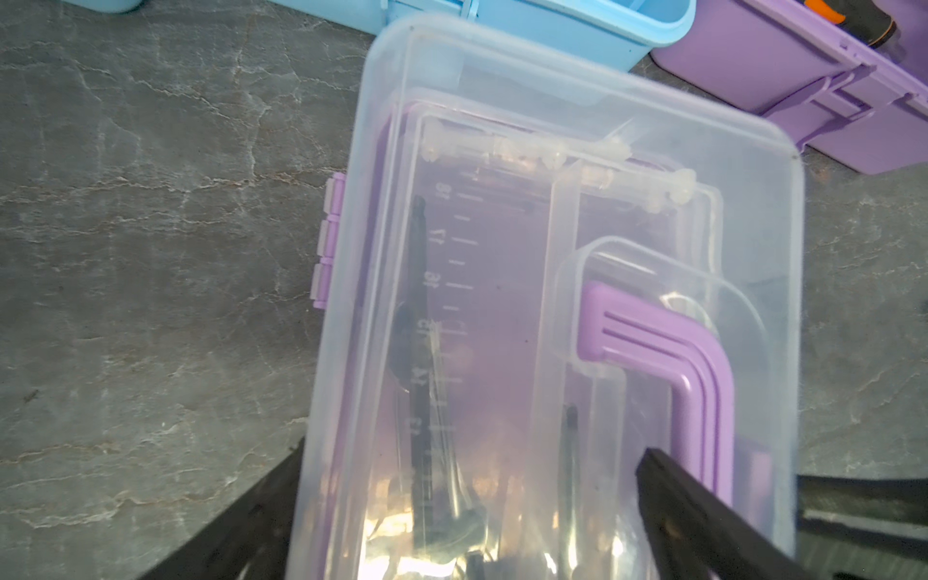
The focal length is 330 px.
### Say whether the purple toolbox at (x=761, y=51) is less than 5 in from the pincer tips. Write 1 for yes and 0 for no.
0

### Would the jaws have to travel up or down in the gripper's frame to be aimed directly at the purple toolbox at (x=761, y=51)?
up

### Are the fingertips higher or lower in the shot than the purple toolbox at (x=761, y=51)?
lower

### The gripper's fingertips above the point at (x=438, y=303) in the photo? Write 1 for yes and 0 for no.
0

